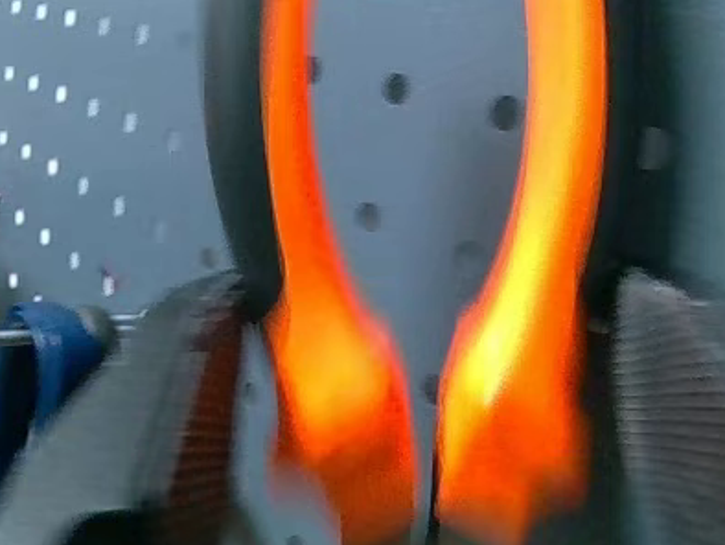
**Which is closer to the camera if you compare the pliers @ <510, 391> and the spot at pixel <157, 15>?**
pliers @ <510, 391>

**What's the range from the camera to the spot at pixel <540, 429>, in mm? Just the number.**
87

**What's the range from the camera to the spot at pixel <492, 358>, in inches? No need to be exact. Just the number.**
3

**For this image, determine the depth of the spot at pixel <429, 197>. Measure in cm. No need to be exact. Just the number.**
13

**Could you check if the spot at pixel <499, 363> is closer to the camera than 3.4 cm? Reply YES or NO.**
NO

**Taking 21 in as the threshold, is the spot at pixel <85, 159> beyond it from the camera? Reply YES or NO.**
NO

